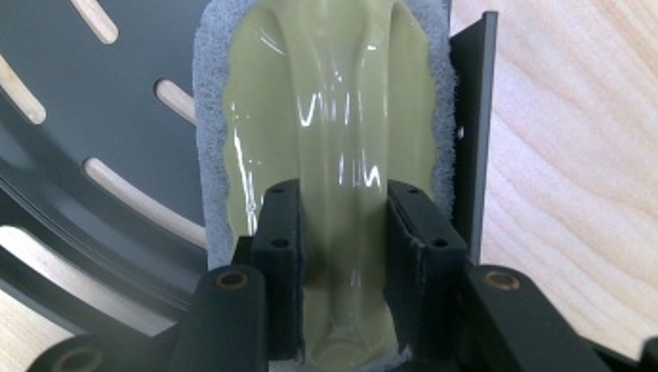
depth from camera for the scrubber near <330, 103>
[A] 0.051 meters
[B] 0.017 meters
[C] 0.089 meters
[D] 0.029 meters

[C] 0.089 meters

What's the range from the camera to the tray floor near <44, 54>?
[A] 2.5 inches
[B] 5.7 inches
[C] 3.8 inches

[B] 5.7 inches

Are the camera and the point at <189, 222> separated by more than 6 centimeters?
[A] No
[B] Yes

[B] Yes

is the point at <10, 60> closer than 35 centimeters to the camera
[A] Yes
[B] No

[A] Yes

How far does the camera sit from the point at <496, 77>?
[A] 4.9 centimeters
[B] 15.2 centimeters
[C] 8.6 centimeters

[B] 15.2 centimeters

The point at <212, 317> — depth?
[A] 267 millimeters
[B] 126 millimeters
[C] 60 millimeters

[C] 60 millimeters

